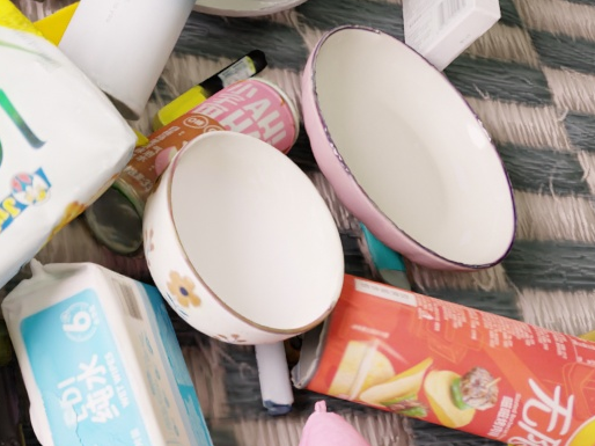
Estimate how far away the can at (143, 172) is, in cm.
63.8
